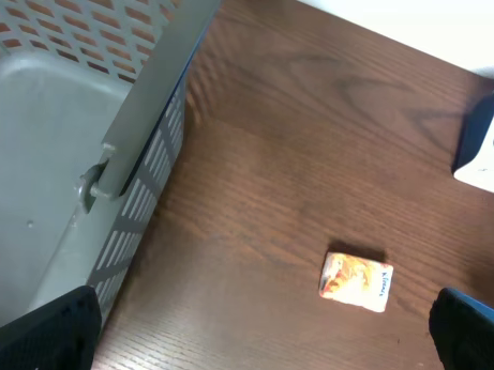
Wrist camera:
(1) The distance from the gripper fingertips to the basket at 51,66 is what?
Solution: roughly 436 millimetres
